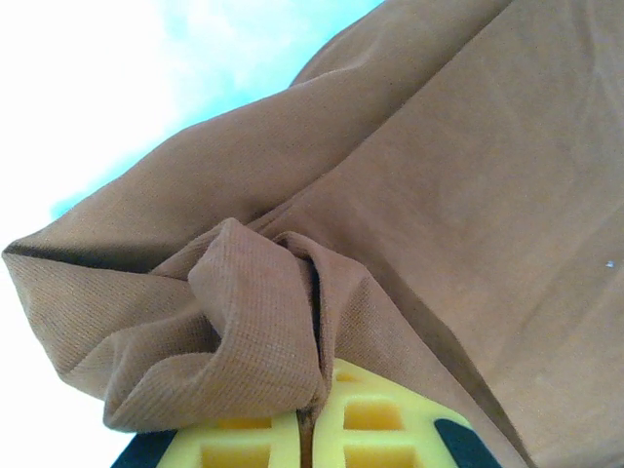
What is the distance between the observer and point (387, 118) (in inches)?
5.40

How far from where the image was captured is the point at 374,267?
0.14 metres

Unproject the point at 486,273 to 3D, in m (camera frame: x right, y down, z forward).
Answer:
(0.073, 0.015, 0.154)

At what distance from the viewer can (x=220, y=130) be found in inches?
4.75

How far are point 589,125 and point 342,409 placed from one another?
0.16 metres

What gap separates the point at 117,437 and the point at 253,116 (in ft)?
0.42

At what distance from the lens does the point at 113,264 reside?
11.6 centimetres

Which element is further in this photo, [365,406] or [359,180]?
[359,180]

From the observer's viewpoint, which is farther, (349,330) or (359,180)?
(359,180)

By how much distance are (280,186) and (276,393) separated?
0.08 meters

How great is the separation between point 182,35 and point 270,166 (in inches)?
2.17

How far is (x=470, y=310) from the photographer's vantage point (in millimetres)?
154

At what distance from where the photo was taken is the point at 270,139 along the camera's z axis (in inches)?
4.88

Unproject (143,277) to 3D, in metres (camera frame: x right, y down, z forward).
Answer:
(-0.045, 0.011, 0.107)

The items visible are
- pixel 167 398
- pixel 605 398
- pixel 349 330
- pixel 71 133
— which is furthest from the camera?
pixel 605 398

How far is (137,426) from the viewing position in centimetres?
6.3

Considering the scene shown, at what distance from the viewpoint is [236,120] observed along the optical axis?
121 mm

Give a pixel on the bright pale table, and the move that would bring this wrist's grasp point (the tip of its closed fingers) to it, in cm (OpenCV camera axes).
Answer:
(88, 88), offset (-7.3, -8.4, 3.2)
